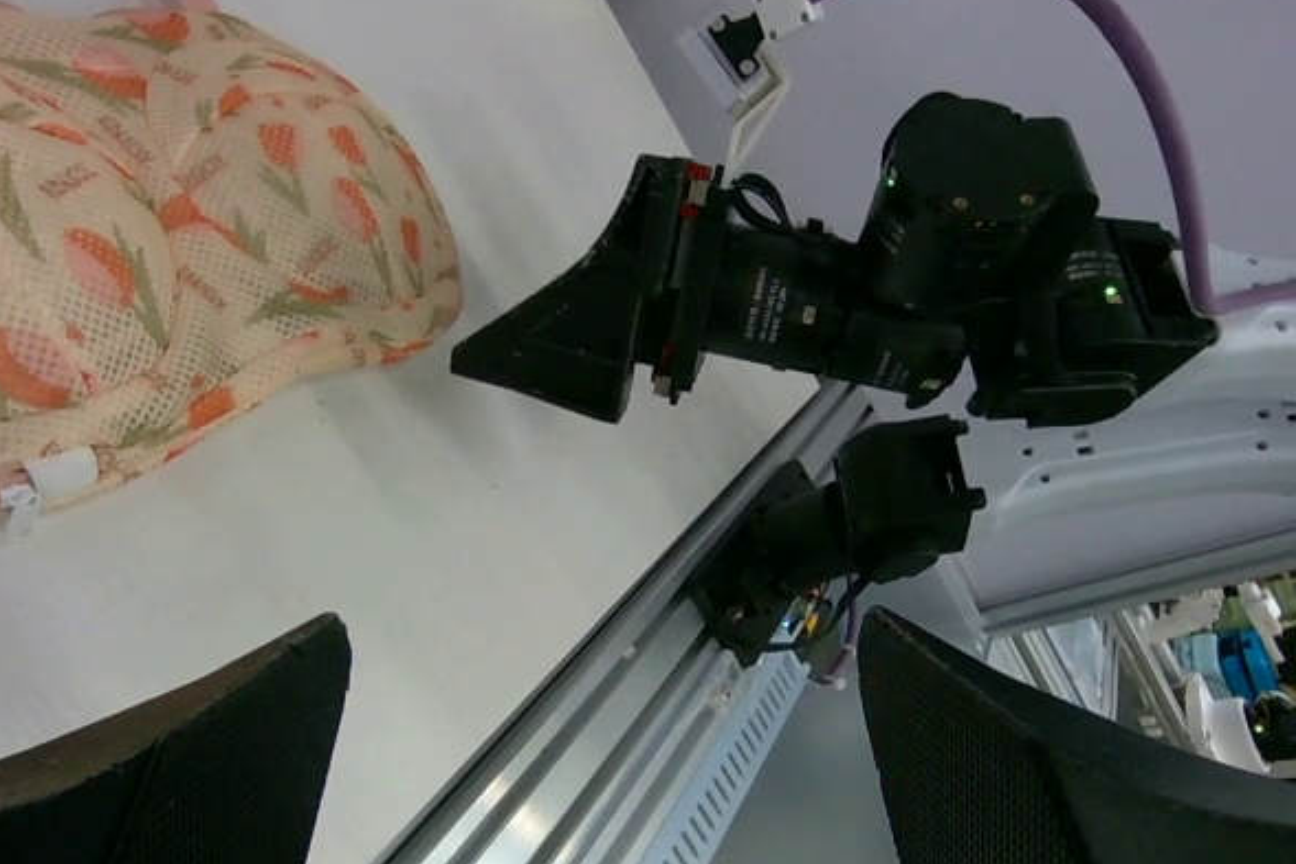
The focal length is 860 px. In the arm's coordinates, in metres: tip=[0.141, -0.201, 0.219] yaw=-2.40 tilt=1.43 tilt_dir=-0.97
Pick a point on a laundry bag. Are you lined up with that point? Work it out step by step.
Laundry bag: pixel (159, 218)
Where the gripper would land if lowered vertically: (150, 794)
Offset right in the picture ≈ -0.056 m
Offset up in the picture ≈ 0.203 m
Picture right, in the arm's axes = (cos(yaw), sin(yaw)) = (cos(-2.40), sin(-2.40)) = (-0.737, -0.675)
Picture up, in the arm's axes = (-sin(yaw), cos(yaw)) = (0.675, -0.737)
Move = offset right × picture right + offset up × picture up = -0.056 × (-0.737, -0.675) + 0.203 × (0.675, -0.737) = (0.178, -0.112) m
Target = tip + move = (0.141, -0.201) + (0.178, -0.112) = (0.319, -0.313) m
Distance to move = √(0.178² + (-0.112)²) = 0.210 m
Lined up (within 0.02 m)? 0.210 ≥ 0.02, so no
